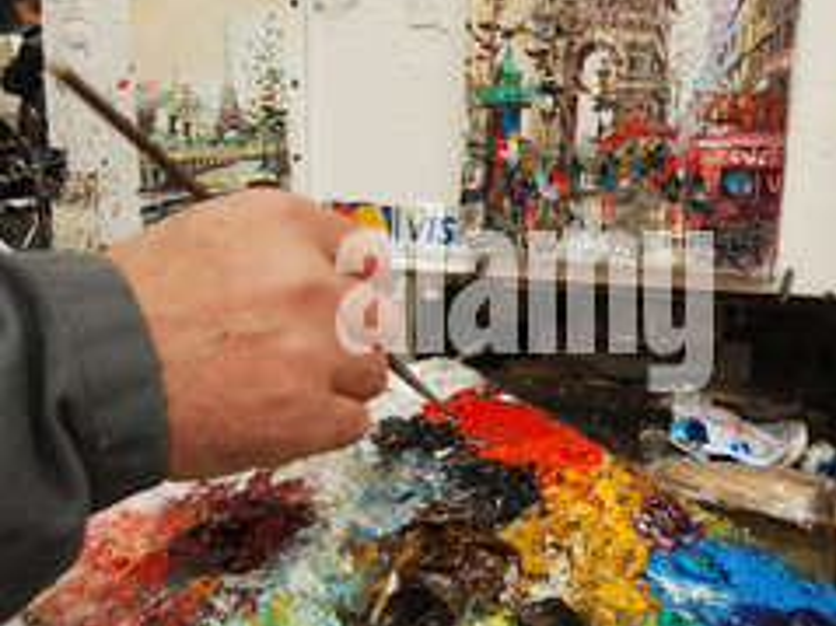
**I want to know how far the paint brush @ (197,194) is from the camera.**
roughly 35 cm

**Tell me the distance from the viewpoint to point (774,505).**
roughly 51 cm

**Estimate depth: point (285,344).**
roughly 25 cm

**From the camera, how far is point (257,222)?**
roughly 25 cm

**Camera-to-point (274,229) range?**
roughly 26 cm

